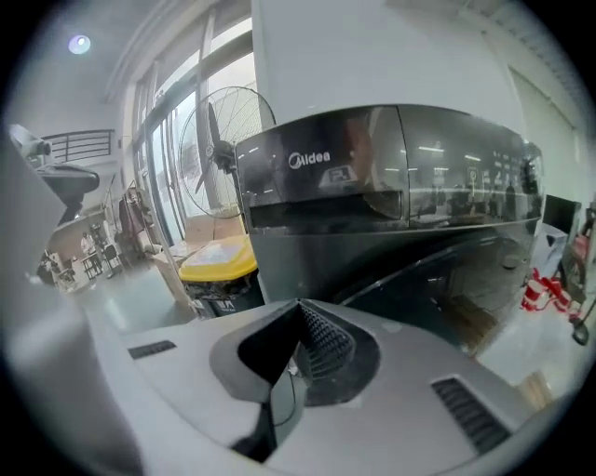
nearer to lens (the point at (251, 284) / the point at (386, 252))	the point at (386, 252)
est. distance the point at (251, 284) to the point at (202, 225)	950 millimeters
the point at (318, 136) → the point at (188, 247) length	1282 millimeters
the point at (202, 225) z distance from camera	1115 millimeters
the point at (321, 292) range from camera	199 millimeters
the point at (182, 196) vs the point at (318, 136) closest	the point at (318, 136)
the point at (188, 247) distance from viewpoint	982 millimeters
